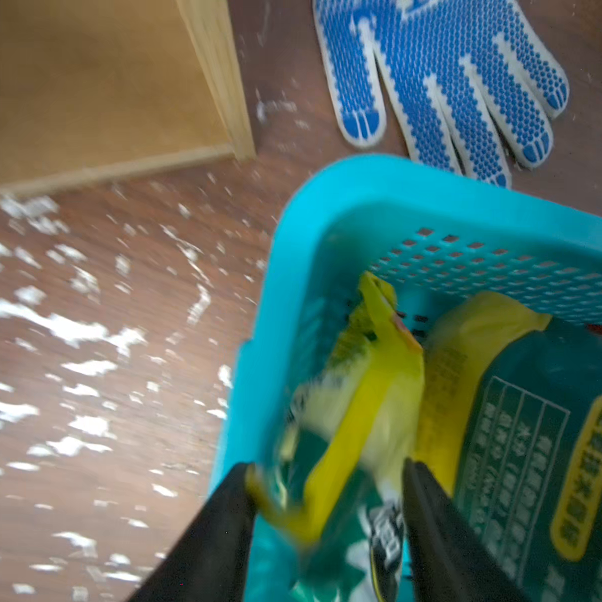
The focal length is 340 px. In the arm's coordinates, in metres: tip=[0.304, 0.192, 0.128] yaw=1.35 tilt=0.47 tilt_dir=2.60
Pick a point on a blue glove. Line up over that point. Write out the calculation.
Blue glove: at (461, 59)
Going straight down, the gripper lands at: (296, 378)
Offset right in the image ≈ 0.103 m
Offset up in the image ≈ 0.187 m
Image right, in the arm's axes = (cos(yaw), sin(yaw)) = (cos(1.35), sin(1.35)) = (0.219, 0.976)
Image up, in the arm's axes = (-sin(yaw), cos(yaw)) = (-0.976, 0.219)
Move = offset right × image right + offset up × image up = 0.103 × (0.219, 0.976) + 0.187 × (-0.976, 0.219) = (-0.160, 0.141) m
New position = tip + move = (0.304, 0.192) + (-0.160, 0.141) = (0.144, 0.333) m
Distance to move = √((-0.160)² + 0.141²) = 0.213 m
Lined up already (within 0.02 m)? 0.213 ≥ 0.02, so no
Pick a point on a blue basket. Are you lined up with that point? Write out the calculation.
Blue basket: at (451, 237)
Going straight down, the gripper lands at: (296, 378)
Offset right in the image ≈ 0.052 m
Offset up in the image ≈ 0.071 m
Image right, in the arm's axes = (cos(yaw), sin(yaw)) = (cos(1.35), sin(1.35)) = (0.219, 0.976)
Image up, in the arm's axes = (-sin(yaw), cos(yaw)) = (-0.976, 0.219)
Move = offset right × image right + offset up × image up = 0.052 × (0.219, 0.976) + 0.071 × (-0.976, 0.219) = (-0.058, 0.066) m
New position = tip + move = (0.304, 0.192) + (-0.058, 0.066) = (0.246, 0.258) m
Distance to move = √((-0.058)² + 0.066²) = 0.088 m
Lined up (within 0.02 m)? 0.088 ≥ 0.02, so no
